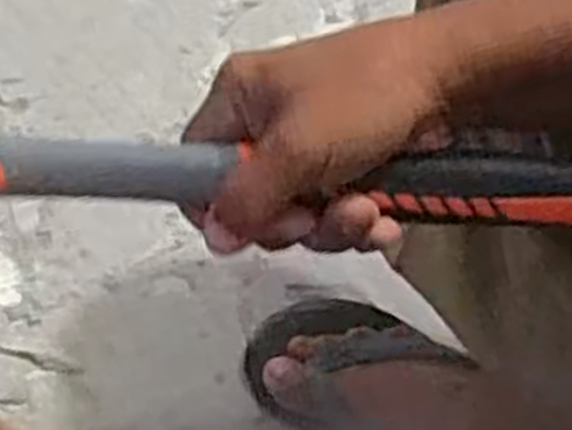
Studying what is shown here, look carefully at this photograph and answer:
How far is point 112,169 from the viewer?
1.452 ft

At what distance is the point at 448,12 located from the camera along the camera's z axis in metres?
0.425

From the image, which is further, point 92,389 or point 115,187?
point 92,389

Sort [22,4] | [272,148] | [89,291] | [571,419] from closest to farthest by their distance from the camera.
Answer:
[272,148], [571,419], [89,291], [22,4]

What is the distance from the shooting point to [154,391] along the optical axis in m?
0.721

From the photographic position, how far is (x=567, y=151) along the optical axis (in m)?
0.435

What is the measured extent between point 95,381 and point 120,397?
0.021 m

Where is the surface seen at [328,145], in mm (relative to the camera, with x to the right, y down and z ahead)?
(16, -27, 410)

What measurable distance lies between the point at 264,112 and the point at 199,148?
0.134ft

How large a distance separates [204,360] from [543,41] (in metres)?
0.396

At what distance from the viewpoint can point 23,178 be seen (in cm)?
43.8

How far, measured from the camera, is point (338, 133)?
16.09 inches

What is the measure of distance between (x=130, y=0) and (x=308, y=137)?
2.029 feet

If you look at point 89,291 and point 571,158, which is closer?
point 571,158

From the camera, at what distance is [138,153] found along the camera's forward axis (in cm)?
44.1

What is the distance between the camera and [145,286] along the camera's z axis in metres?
0.764

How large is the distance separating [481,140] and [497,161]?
0.011 metres

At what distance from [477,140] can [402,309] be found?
294mm

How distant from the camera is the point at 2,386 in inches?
28.32

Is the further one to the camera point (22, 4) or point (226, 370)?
point (22, 4)

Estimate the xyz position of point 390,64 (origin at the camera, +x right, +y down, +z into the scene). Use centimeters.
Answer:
(4.0, -5.8, 41.4)

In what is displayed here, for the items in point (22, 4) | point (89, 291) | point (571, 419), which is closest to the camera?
point (571, 419)

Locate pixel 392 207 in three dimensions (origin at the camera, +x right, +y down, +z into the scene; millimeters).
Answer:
(44, -3, 439)
